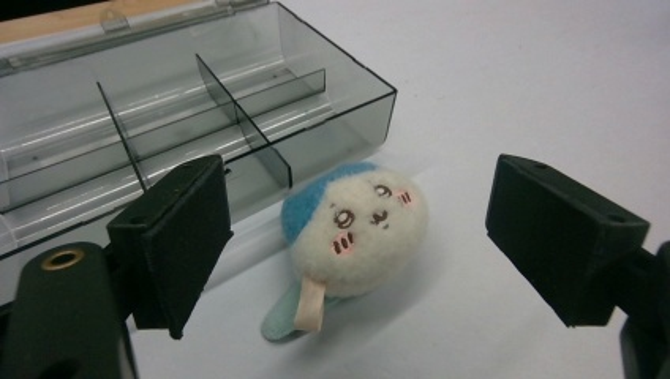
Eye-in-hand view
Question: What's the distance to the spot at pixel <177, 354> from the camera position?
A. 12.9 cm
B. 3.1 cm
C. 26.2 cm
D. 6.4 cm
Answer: A

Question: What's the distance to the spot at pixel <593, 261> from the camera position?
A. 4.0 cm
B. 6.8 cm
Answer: B

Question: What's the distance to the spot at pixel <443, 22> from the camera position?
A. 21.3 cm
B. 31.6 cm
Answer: B

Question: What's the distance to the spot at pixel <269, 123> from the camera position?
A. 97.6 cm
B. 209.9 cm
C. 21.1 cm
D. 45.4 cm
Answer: C

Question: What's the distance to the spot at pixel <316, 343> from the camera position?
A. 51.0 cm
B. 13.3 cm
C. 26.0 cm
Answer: B

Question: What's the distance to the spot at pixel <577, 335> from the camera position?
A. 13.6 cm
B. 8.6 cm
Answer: A

